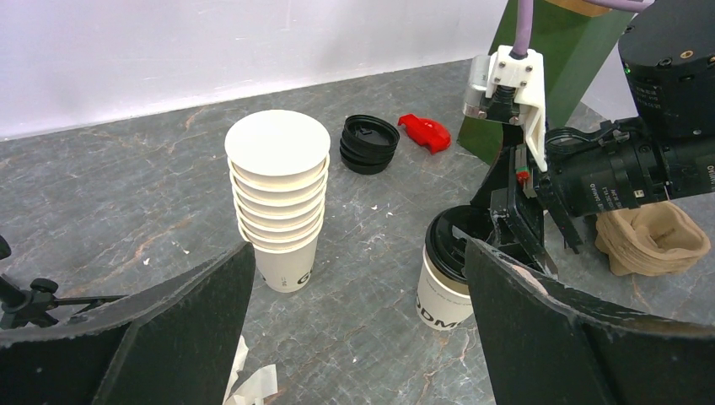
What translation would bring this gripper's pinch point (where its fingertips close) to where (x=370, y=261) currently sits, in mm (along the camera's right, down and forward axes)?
(12, 59, 343)

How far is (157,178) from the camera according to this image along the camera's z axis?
0.554 m

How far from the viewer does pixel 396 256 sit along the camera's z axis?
50.1 centimetres

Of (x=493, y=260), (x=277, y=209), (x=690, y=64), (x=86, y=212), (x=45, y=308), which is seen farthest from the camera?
(x=86, y=212)

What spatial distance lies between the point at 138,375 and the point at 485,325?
10.1cm

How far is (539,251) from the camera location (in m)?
0.249

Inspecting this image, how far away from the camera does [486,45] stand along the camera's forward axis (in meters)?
0.965

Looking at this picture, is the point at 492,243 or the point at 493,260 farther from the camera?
the point at 492,243

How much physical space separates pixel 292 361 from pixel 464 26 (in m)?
0.837

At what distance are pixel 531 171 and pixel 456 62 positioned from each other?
2.452 ft

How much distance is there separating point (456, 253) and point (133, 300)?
11.72 inches

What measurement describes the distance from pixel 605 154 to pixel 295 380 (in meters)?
0.351

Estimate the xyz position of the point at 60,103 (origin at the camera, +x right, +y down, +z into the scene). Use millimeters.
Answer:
(-505, -167, 601)

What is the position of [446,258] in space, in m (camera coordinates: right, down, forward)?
(0.079, 0.052, 0.346)

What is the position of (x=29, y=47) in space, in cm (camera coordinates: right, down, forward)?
(-49.4, -23.1, 53.6)

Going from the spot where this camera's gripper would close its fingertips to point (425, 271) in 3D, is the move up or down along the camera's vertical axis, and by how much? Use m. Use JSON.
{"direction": "down", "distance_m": 0.053}

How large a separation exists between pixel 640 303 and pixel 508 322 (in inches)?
20.40

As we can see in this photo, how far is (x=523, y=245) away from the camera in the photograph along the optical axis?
0.246 meters

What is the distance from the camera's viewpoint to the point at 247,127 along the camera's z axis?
320 millimetres

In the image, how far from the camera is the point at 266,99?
72.0 cm

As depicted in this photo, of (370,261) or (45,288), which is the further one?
(370,261)

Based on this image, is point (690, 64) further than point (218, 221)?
No

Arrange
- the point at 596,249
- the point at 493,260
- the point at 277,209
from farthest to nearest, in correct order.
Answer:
the point at 596,249 > the point at 277,209 > the point at 493,260

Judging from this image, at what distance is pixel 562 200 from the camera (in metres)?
0.246

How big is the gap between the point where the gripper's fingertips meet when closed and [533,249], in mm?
155

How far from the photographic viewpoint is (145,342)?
0.242ft

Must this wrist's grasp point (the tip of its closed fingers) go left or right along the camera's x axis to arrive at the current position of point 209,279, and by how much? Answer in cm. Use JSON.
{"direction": "left", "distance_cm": 4.2}
